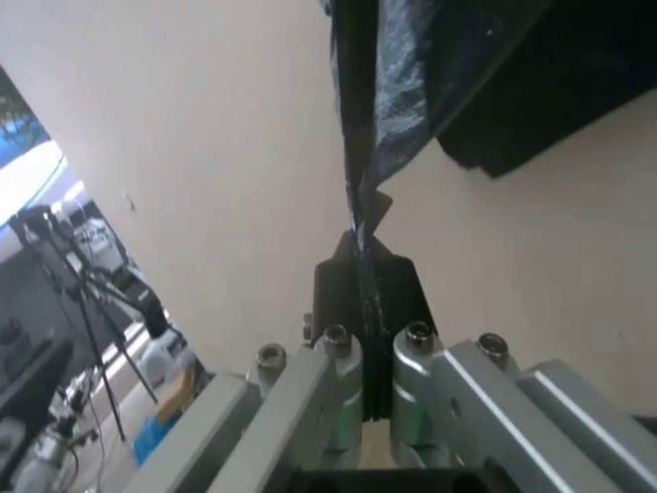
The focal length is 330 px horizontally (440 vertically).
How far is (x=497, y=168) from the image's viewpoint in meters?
0.40

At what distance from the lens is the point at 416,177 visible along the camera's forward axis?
46.0 centimetres

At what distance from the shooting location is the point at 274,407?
70mm

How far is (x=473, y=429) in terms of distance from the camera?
7.3cm

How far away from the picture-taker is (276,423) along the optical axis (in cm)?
6.6

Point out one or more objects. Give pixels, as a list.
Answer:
- bag [403,83]
